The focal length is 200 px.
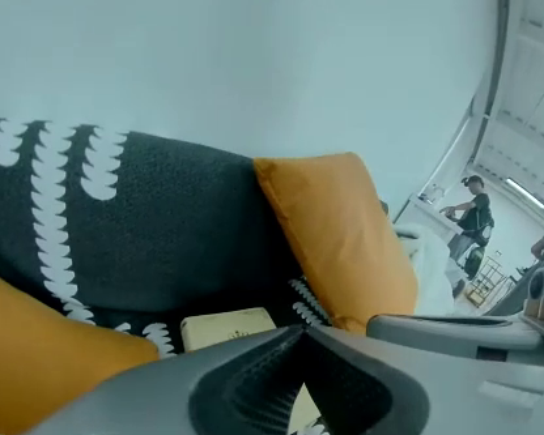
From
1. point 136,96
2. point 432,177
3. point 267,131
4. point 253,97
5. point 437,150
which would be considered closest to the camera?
point 136,96

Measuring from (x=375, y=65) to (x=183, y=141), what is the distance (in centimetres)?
50.5

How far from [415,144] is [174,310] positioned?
3.925ft

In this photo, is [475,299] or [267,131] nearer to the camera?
[267,131]

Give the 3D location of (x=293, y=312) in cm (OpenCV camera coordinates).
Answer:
(4.8, 23.1, 44.6)

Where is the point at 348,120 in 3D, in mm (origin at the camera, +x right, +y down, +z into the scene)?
(199, -266, 485)

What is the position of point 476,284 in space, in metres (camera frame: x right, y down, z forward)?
(3.340, 1.083, 2.151)

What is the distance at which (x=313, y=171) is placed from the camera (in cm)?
33.6

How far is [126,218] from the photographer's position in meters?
0.239

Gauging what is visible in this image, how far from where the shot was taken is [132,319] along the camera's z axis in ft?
0.960

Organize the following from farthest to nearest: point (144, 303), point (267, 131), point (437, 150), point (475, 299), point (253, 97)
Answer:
1. point (475, 299)
2. point (437, 150)
3. point (267, 131)
4. point (253, 97)
5. point (144, 303)

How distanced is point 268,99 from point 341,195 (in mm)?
221

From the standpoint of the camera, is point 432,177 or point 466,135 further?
point 466,135

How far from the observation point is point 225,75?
275mm

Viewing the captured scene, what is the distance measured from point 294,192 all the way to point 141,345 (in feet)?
1.027

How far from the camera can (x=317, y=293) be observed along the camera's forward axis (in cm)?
34.6

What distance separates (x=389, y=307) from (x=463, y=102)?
178.6cm

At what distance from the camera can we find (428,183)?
1398mm

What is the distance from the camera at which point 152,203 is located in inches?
10.13

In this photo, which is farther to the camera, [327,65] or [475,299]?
[475,299]

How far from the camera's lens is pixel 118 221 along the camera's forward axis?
23.3 centimetres

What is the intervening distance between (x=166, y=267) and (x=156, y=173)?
5.49 inches

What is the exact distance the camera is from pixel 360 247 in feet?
1.065
